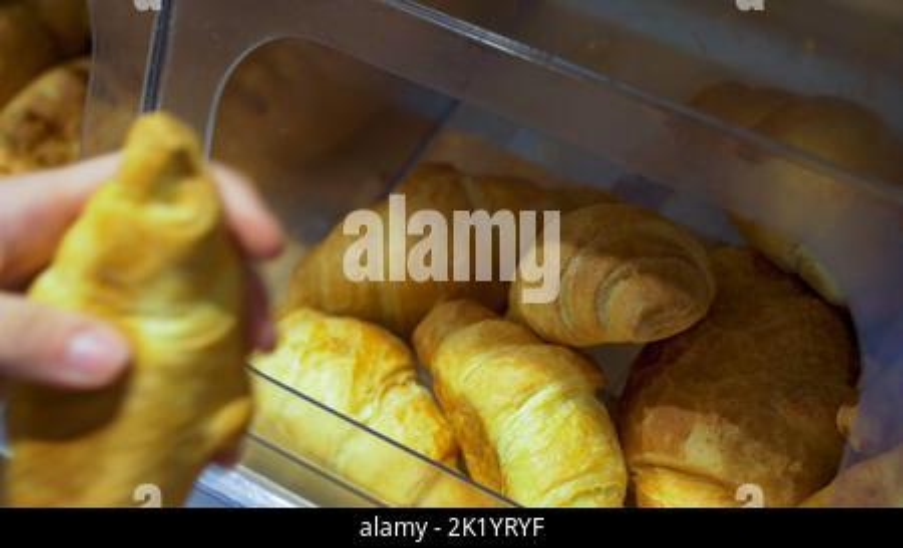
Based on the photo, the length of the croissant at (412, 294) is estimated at 0.140 m.
